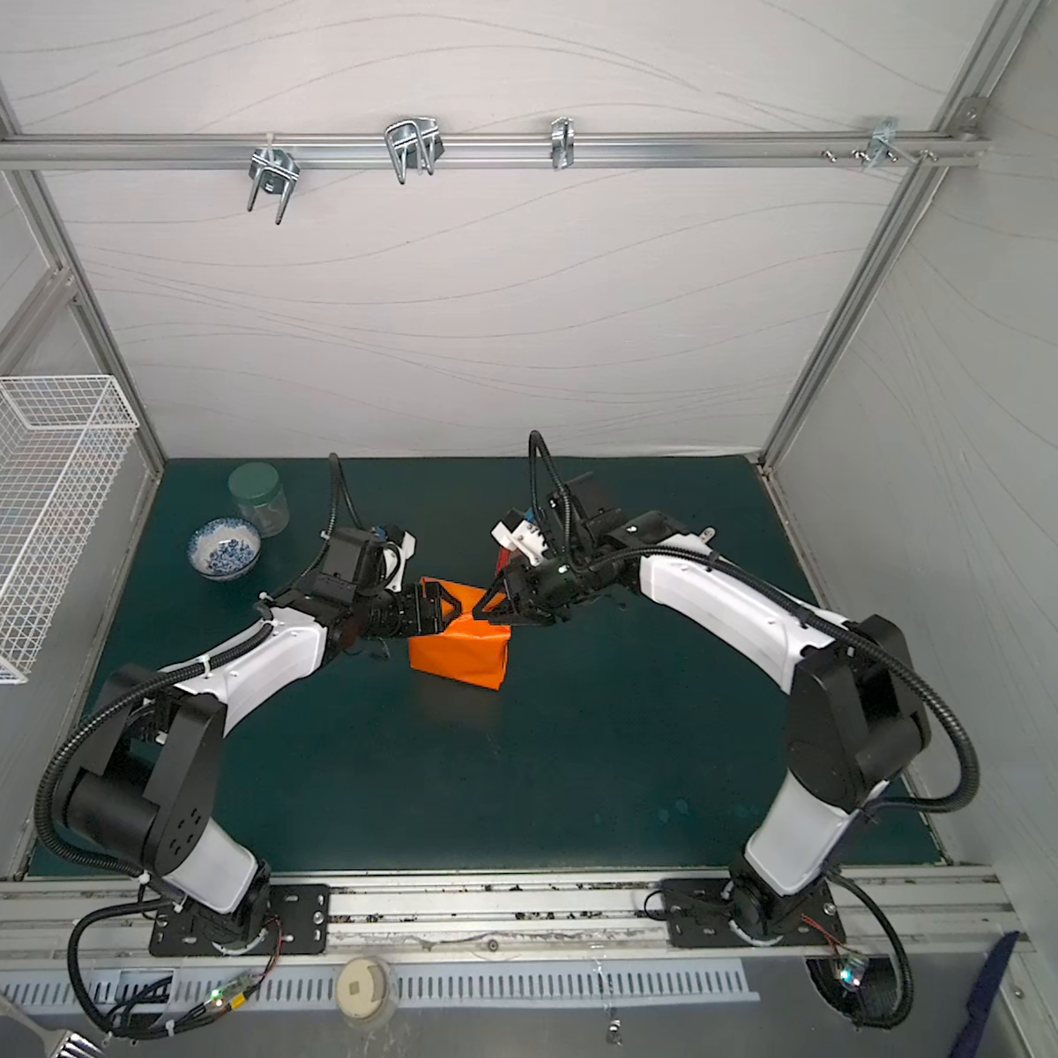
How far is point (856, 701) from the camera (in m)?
0.476
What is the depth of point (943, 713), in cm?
42.9
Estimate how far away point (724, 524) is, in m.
1.150
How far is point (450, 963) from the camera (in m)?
0.729
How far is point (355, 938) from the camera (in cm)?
74.2
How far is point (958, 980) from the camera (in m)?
0.713
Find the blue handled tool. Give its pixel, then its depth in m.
(978, 1005), 0.703 m
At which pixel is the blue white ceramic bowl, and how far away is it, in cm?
(224, 548), 109.5 cm
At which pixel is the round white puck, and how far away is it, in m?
(361, 982), 0.620 m
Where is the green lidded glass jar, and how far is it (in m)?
(257, 488), 1.056 m
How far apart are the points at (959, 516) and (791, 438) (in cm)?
41.1
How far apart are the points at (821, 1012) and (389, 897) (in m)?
0.488
